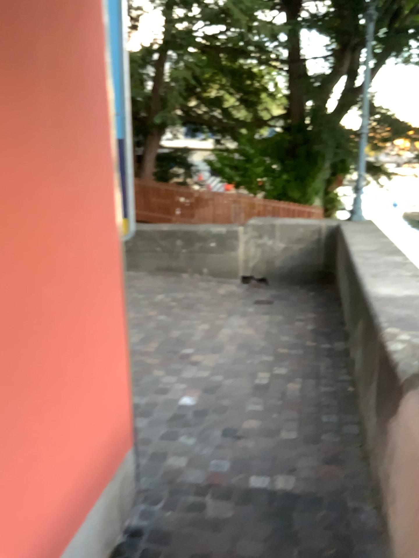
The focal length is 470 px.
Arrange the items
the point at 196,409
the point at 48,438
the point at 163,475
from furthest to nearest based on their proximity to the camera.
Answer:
the point at 196,409 > the point at 163,475 > the point at 48,438

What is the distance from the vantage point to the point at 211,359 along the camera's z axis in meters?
3.51

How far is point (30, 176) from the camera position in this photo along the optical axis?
1180 millimetres

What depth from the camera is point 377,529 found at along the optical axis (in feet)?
5.98

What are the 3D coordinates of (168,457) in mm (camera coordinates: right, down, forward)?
(-199, 907, 2305)

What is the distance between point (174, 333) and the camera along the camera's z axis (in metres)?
4.07

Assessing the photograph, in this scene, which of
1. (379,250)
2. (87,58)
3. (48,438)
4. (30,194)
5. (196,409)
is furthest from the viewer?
(379,250)

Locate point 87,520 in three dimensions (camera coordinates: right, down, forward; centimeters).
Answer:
(-41, 83, 157)

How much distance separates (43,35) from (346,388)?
258 cm

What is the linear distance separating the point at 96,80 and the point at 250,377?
2.26 meters

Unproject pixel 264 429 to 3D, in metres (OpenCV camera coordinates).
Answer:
(0.30, 0.85, 2.55)

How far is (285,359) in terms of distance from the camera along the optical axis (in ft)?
11.5

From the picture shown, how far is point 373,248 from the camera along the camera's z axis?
4.02m

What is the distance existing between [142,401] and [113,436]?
1.11 meters

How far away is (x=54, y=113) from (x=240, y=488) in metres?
1.70

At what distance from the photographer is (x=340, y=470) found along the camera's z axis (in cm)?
219

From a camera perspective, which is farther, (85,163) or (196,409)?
(196,409)

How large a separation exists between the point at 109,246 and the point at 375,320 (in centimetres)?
129

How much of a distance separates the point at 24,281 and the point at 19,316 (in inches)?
3.4

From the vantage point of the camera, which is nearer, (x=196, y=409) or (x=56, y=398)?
(x=56, y=398)

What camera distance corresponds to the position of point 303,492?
80.7 inches

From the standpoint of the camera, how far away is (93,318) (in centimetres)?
158

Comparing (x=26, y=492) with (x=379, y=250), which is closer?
(x=26, y=492)
